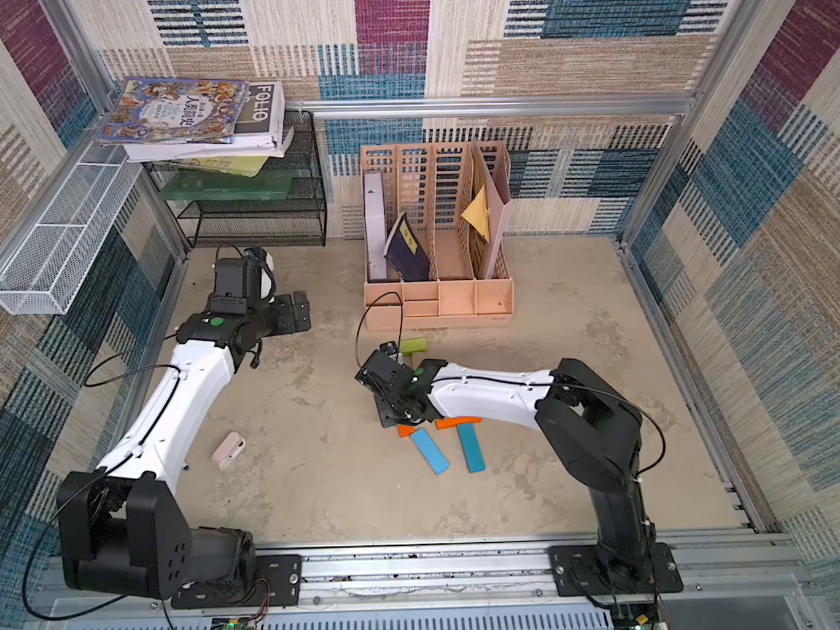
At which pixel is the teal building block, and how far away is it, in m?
(473, 457), 0.876 m
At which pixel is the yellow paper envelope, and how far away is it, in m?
(475, 213), 0.925 m
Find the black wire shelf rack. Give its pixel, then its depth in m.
(299, 221), 1.219 m
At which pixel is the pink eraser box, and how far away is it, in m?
(224, 457), 0.855 m
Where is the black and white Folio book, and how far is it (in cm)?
(262, 131), 81.4 cm
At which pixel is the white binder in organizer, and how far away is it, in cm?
(374, 180), 106.5 cm
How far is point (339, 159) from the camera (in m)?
1.082
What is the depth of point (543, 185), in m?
1.153
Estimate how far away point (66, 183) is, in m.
0.785
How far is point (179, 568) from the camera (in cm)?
45.1
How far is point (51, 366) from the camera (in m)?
0.790
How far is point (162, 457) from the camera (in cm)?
44.0
